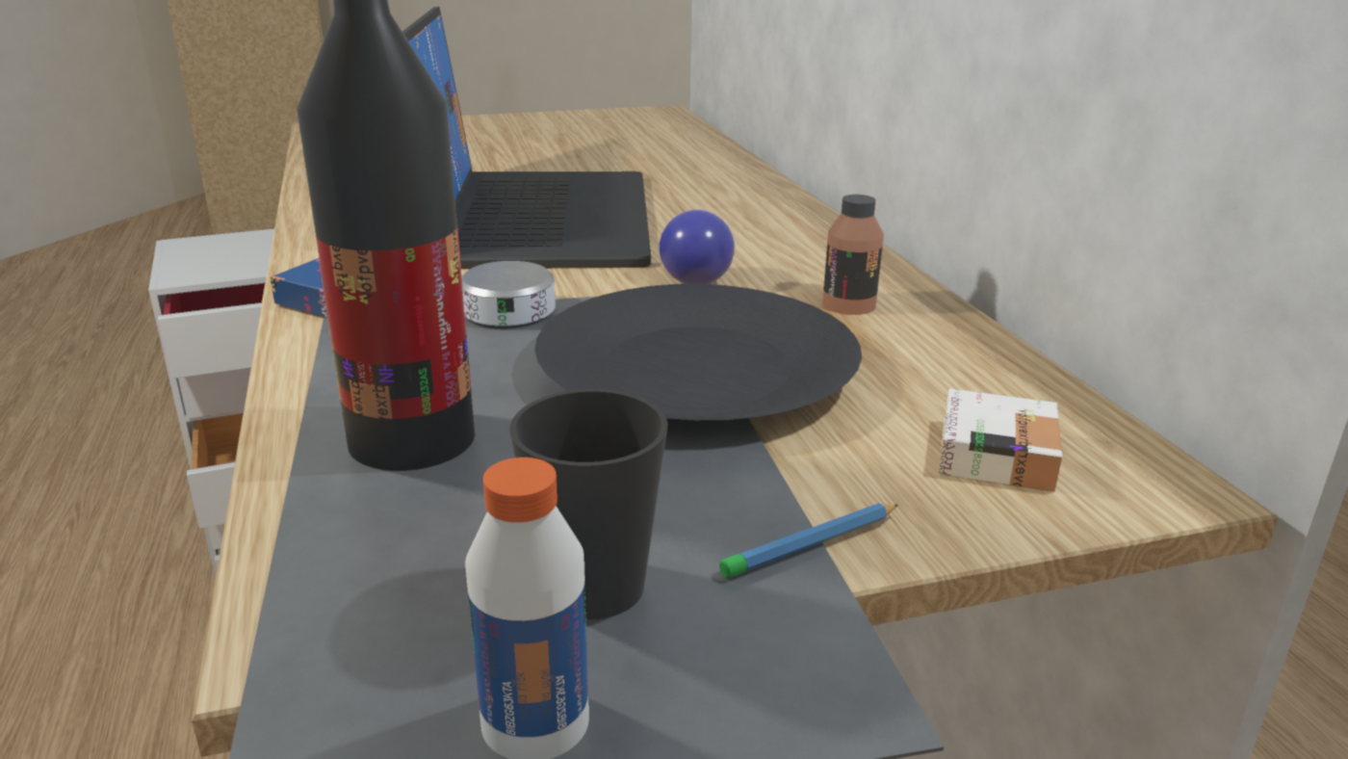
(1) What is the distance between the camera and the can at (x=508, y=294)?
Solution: ~88.3 cm
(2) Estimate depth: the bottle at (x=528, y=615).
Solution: ~42.7 cm
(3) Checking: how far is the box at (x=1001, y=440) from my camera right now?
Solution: ~68.0 cm
